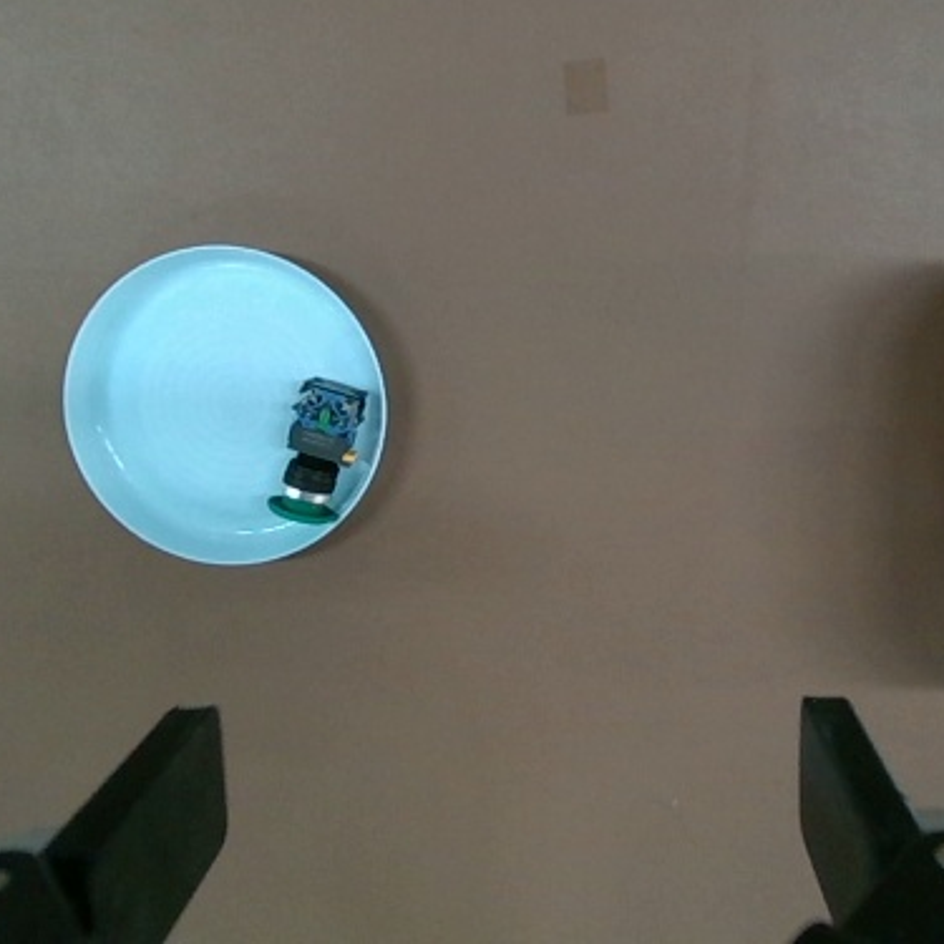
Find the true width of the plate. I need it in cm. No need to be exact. 19 cm
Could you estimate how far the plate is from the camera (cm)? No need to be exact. 57 cm
